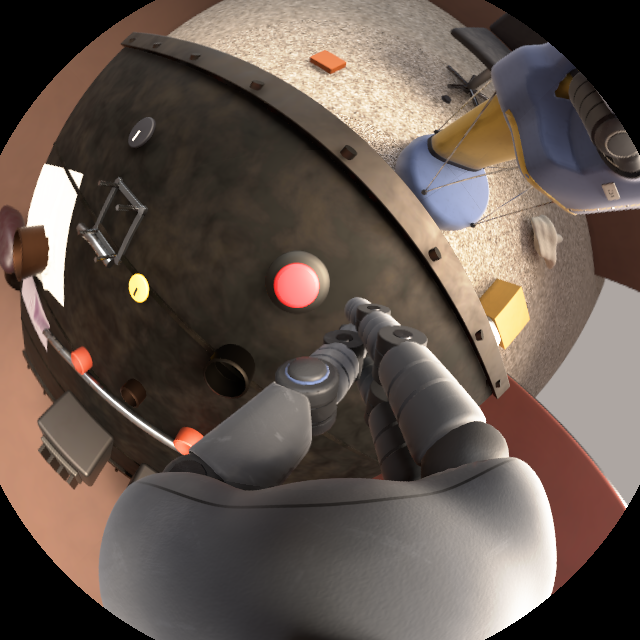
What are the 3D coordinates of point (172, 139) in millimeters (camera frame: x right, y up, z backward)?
(-287, 351, -245)

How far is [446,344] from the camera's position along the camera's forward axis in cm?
42.1

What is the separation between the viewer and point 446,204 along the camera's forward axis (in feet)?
2.65

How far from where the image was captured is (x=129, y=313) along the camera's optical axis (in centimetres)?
36.4

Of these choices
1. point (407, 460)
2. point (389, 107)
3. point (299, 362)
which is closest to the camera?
point (407, 460)

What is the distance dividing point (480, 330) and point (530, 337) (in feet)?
6.23

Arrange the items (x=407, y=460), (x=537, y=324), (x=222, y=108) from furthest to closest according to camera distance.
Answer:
1. (x=537, y=324)
2. (x=222, y=108)
3. (x=407, y=460)

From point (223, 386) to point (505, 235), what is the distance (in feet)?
5.82

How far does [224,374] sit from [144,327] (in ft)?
0.73

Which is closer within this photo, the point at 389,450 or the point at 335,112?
the point at 389,450

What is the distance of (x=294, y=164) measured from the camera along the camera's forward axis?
0.956 feet

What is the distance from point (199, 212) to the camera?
0.31 m

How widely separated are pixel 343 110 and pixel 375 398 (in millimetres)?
1363

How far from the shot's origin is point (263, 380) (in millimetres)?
431

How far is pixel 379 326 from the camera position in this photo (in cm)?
10.6

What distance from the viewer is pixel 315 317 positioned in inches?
15.22

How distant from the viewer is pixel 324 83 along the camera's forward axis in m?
0.70

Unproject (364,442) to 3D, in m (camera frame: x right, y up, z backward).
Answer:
(0.121, -0.334, -0.519)

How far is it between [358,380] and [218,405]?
45.6 cm

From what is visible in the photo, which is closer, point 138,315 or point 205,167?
point 205,167

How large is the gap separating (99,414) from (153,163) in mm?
935

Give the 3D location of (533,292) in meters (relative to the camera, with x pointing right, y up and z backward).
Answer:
(1.810, 0.233, -1.192)

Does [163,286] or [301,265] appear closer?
[301,265]
